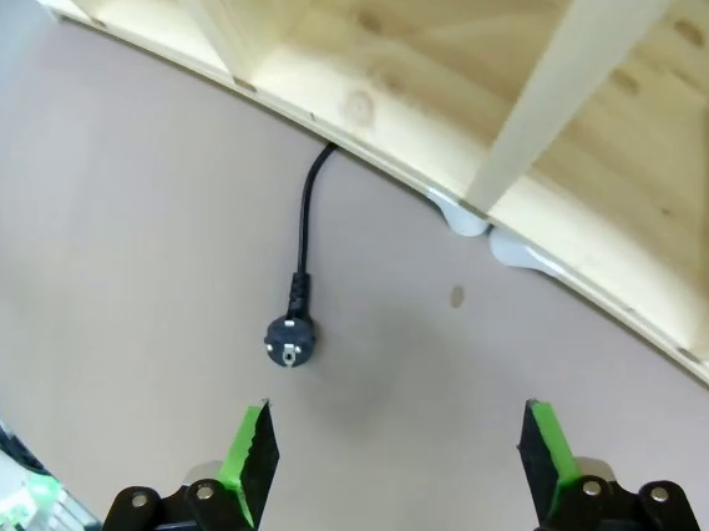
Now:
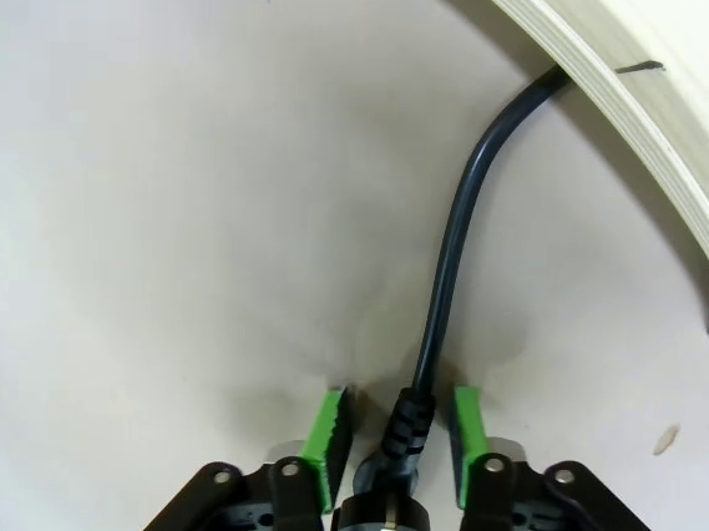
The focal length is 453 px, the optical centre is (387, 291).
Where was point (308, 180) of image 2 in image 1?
[248, 198]
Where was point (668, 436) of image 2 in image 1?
[457, 293]
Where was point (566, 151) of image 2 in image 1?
[343, 166]
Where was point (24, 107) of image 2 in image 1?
[129, 188]
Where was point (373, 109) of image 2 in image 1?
[268, 169]
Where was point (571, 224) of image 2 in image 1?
[352, 193]
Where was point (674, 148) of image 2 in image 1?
[336, 134]
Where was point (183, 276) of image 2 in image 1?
[202, 246]
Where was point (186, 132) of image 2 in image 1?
[202, 189]
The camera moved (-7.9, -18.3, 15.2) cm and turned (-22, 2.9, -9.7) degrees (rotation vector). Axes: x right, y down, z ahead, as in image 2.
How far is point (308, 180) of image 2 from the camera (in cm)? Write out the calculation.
In image 1: (248, 198)
Lens distortion: small
Without the rotation = (248, 198) rotated by (22, -2.9, 9.7) degrees = (231, -45)
Shift in y = -45 − 180 = -225 px
Pixels from centre = -45 − 291 = -336 px
Depth = (focal length × move down − pixels from centre × move ahead) / shift = (453 × (-18.3) − (-336) × 15.2) / (-225) = (-8289.9 − (-5107.2)) / (-225) = -3182.7 / (-225) = 14.1 cm
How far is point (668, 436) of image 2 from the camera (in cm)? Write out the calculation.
In image 1: (457, 293)
Lens distortion: too large to triangulate
Depth ≈ 16.7 cm
